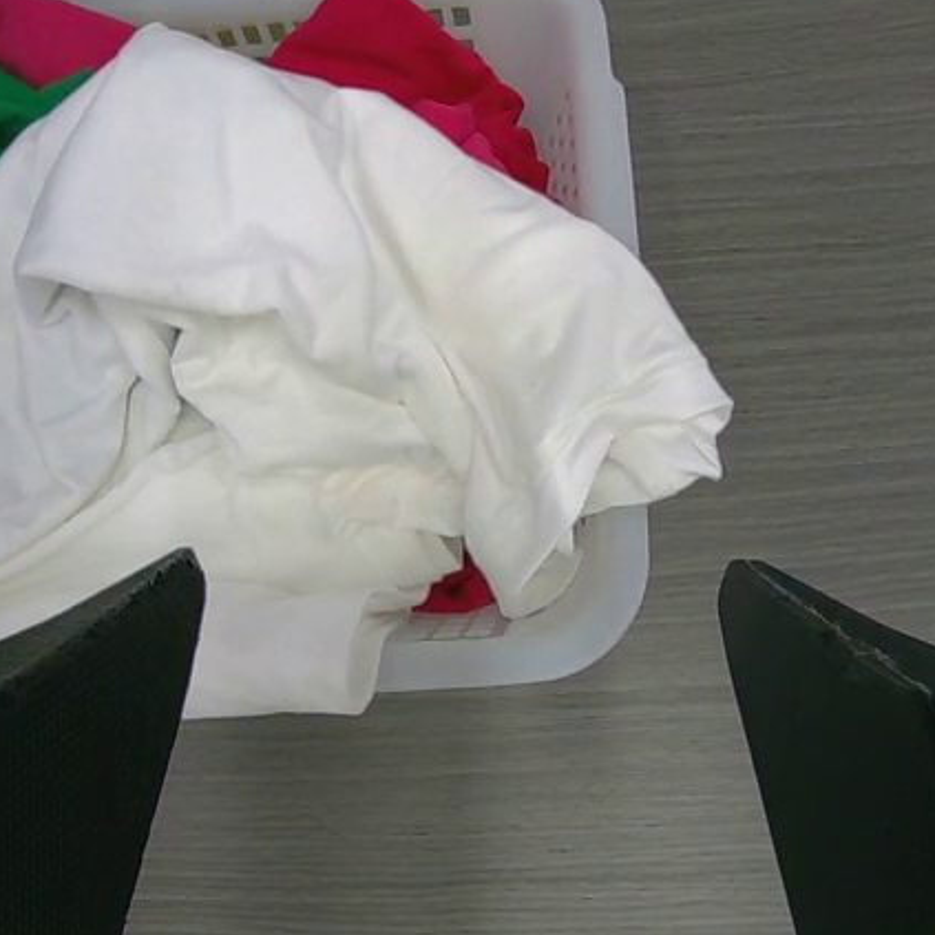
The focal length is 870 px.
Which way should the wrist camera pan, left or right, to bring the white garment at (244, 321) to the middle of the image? left
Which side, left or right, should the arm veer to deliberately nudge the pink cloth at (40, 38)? left
